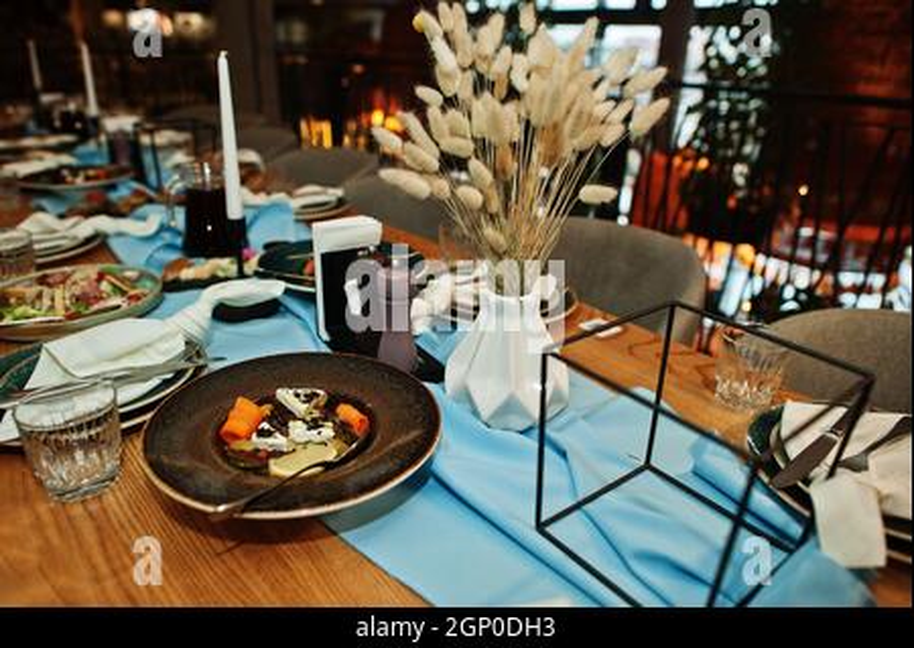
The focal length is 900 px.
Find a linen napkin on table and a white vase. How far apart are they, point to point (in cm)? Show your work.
Linen napkin on table: pixel (852, 488), depth ≈ 69.9 cm
White vase: pixel (506, 364), depth ≈ 99.4 cm
Gap in the image plane ≈ 26.4 cm
Depth gap = 99.4 − 69.9 = 29.5 cm
Distance = √(gap in the image plane² + depth gap²) = √(26.4² + 29.5²) = 39.6 cm
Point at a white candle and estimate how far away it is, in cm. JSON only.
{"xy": [228, 145], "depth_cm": 127.6}
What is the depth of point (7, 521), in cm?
86.6
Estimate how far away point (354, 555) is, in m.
0.833
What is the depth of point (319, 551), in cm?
83.7
